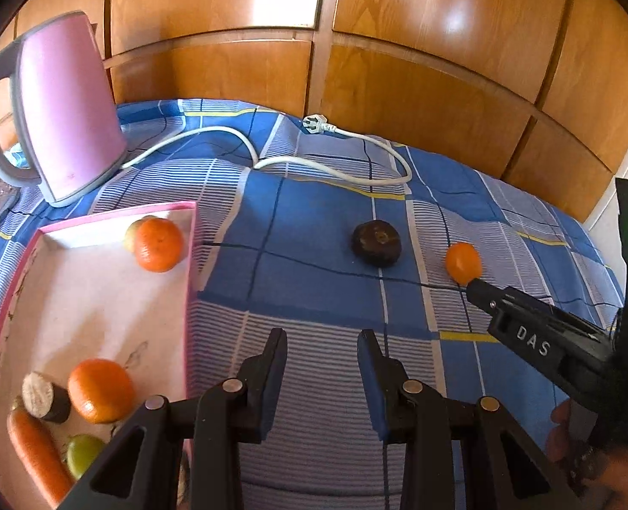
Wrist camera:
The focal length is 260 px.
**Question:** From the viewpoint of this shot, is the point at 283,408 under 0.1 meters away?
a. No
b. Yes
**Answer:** a. No

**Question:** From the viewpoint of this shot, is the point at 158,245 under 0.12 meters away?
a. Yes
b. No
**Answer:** b. No

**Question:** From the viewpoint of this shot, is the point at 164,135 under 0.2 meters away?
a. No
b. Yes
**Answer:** a. No

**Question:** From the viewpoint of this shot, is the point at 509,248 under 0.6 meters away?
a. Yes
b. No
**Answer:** a. Yes

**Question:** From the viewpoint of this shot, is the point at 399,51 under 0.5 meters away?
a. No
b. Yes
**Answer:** b. Yes

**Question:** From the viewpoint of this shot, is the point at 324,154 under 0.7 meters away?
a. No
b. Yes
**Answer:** b. Yes

